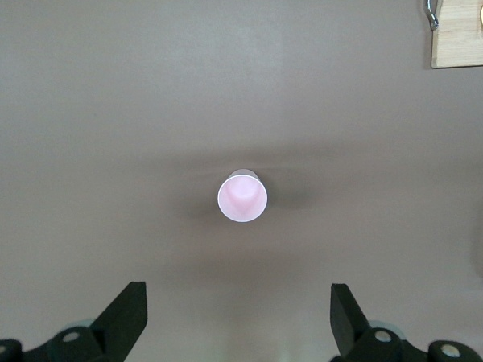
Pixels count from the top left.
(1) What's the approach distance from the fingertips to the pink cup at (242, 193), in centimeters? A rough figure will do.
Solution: 34
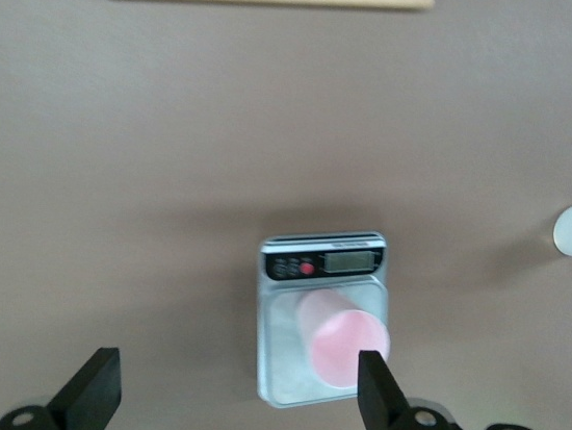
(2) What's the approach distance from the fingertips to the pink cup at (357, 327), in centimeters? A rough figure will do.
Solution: 19
